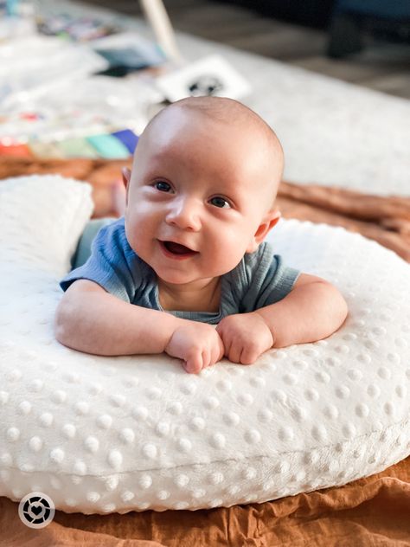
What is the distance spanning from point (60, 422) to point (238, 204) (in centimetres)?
33

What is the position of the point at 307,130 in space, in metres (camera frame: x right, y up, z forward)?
(0.34, 0.48, 2.44)

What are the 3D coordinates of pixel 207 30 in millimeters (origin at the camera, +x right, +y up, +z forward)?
(10, 1156, 3480)

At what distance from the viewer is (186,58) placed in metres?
3.05

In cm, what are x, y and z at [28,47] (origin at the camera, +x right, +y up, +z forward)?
(-60, 77, 248)

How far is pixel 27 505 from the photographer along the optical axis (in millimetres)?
816

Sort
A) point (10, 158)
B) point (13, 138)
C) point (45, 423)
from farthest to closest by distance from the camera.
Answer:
point (13, 138) > point (10, 158) > point (45, 423)

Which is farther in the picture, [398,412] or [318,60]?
[318,60]

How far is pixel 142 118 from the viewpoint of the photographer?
216cm

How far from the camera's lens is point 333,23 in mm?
3094

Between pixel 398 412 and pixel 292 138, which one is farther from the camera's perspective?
pixel 292 138

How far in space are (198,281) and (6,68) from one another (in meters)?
1.67

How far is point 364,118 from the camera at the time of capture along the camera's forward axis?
2561 mm

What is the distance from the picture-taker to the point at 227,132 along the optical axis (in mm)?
865

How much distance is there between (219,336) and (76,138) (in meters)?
1.26

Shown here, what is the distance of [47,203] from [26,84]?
1220 millimetres

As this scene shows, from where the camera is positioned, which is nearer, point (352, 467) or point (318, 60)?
point (352, 467)

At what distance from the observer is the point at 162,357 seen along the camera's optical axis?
2.90ft

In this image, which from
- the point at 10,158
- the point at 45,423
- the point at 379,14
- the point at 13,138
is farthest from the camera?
the point at 379,14

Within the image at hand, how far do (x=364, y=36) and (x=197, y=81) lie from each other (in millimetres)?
1138

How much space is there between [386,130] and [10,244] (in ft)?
5.52

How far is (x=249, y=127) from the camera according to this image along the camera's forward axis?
88 cm

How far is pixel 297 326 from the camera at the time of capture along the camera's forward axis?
92cm
